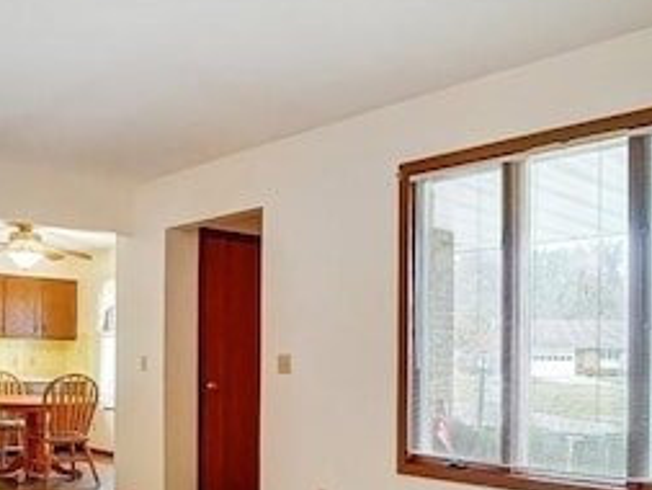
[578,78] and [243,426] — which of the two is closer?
[578,78]

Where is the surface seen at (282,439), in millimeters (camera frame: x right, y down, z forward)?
(-256, 1190, 4890)

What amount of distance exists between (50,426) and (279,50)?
4.72m

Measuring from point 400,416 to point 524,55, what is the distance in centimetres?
186

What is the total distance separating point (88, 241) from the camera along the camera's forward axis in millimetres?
8597

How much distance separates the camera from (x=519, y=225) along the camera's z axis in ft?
12.4

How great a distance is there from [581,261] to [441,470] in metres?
1.24

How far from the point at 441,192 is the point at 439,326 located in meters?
0.68

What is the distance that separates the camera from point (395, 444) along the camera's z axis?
4.17m

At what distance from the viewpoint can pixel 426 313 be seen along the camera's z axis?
4.15 m

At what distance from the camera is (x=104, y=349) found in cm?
925

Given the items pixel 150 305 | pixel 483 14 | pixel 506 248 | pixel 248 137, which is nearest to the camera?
pixel 483 14

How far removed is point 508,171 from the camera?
386cm

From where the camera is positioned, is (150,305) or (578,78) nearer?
(578,78)

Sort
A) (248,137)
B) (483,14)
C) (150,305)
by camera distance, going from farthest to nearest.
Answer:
(150,305) > (248,137) > (483,14)

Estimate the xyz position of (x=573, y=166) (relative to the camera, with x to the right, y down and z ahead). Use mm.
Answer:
(1107, -343, 3590)

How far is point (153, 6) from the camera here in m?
3.29

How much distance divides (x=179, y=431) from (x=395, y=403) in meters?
2.36

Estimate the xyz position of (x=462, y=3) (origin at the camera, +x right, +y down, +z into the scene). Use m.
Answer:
(0.52, -0.89, 3.15)

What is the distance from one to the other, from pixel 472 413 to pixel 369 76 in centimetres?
169

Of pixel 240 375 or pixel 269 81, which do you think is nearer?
pixel 269 81

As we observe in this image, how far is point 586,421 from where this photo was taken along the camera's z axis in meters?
3.36

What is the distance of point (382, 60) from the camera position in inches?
148
